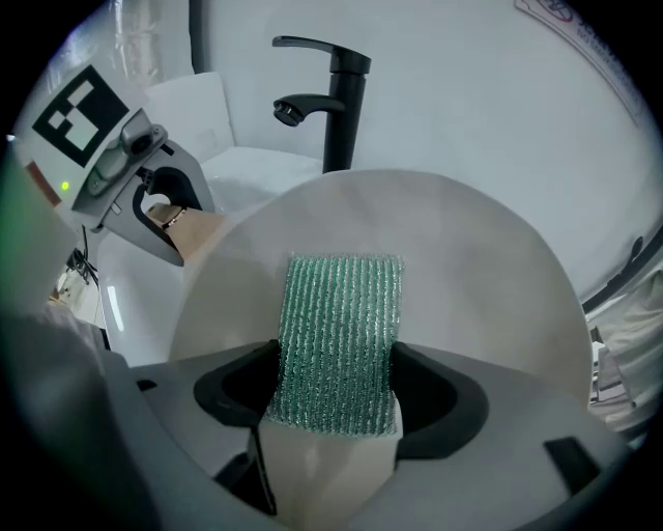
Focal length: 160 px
Operator: What's the distance to pixel (x=477, y=312) from the camera position? Reply in plain English.
Robot: 138 mm.
Operator: What's the distance to pixel (x=239, y=176) from the camera position? Reply in plain English.
Robot: 246 mm.
Operator: What's the distance to pixel (x=342, y=374) from the camera position? Reply in plain English.
Robot: 78 mm.
Operator: What's the distance to pixel (x=441, y=138) from the camera position? Reply in plain English.
Robot: 168 mm.
Operator: What's the distance to pixel (x=415, y=362) from the camera position? Reply in plain English.
Robot: 60 mm.
Operator: What's the distance to pixel (x=304, y=320) from the camera position? Reply in plain English.
Robot: 91 mm.
Operator: What is the depth value of pixel (x=434, y=353)? Reply in plain English.
Robot: 63 mm from the camera.
Operator: How far is pixel (x=477, y=312) from pixel (x=342, y=374)? Reply in plain English.
Robot: About 171 mm apart.
